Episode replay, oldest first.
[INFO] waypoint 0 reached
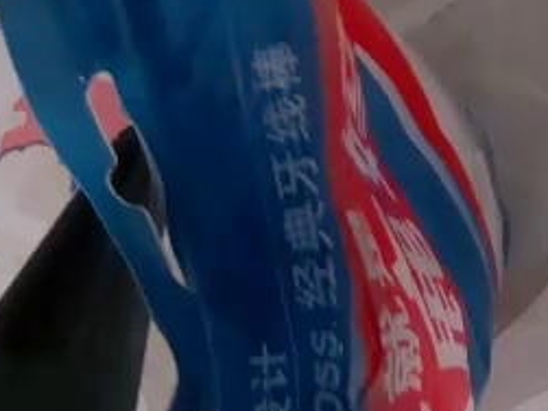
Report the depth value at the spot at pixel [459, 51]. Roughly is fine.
The depth is 8 inches.
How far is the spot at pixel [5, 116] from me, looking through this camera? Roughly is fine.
Close to 8 inches.
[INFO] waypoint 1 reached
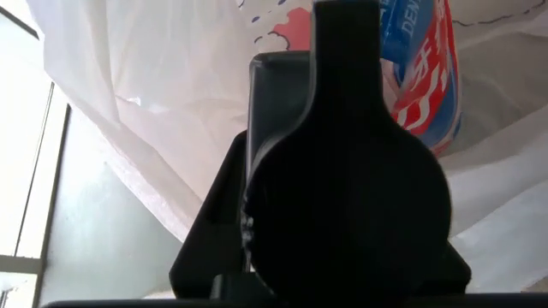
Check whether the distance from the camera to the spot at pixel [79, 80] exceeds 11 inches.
no
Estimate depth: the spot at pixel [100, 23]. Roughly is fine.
I'd estimate 4 inches.
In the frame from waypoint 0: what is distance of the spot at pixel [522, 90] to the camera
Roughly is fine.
The spot at pixel [522, 90] sits about 8 inches away.
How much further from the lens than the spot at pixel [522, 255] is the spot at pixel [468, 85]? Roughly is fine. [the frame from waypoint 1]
The gap is 4 inches.
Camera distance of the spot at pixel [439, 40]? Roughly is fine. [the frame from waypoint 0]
That's 8 inches.
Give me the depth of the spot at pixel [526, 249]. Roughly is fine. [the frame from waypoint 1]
I'd estimate 5 inches.
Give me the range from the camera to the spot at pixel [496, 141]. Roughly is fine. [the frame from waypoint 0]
Somewhere near 8 inches.
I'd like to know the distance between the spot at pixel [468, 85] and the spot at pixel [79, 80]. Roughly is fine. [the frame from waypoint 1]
Roughly 10 inches in a straight line.
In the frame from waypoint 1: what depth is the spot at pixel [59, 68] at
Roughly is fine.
I'd estimate 4 inches.
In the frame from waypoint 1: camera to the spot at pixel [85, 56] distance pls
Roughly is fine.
Depth: 4 inches.
